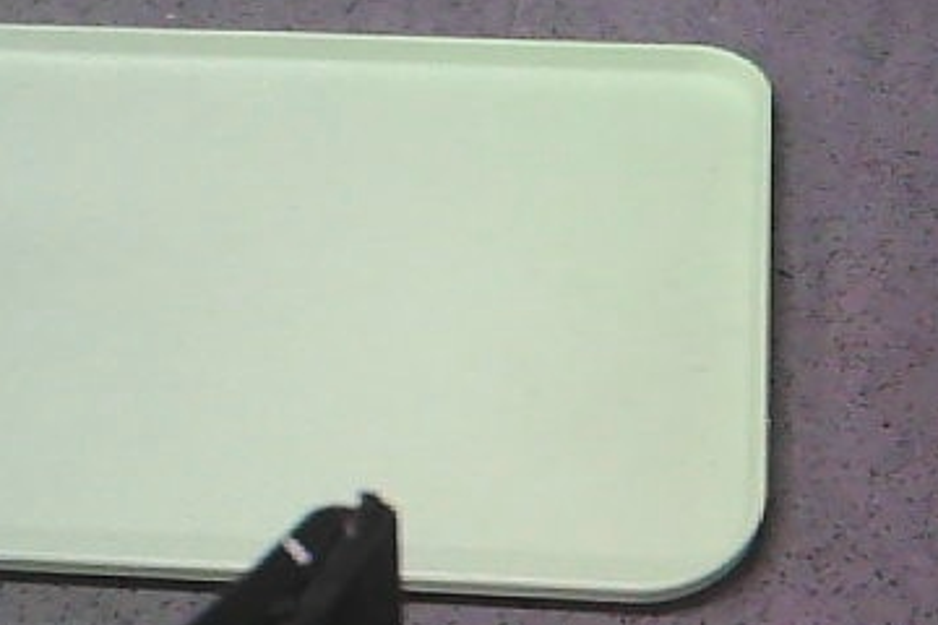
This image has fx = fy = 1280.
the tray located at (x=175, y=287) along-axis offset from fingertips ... 29.9cm.
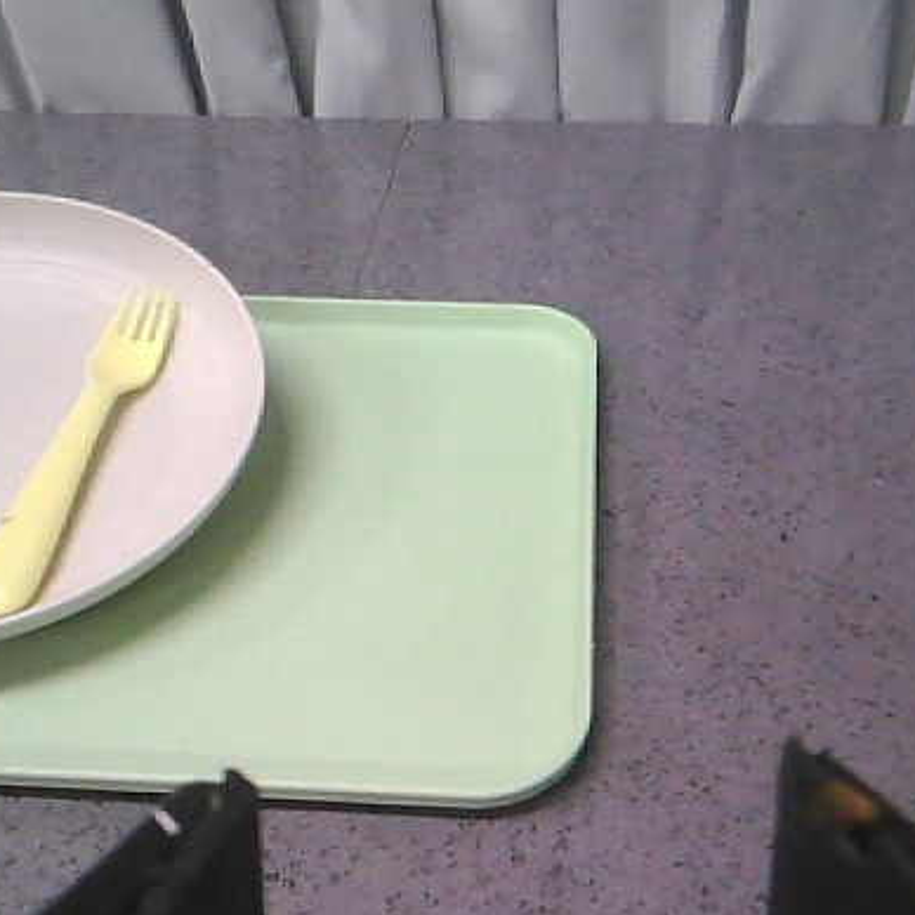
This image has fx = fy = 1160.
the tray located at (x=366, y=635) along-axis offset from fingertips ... 25.5cm.
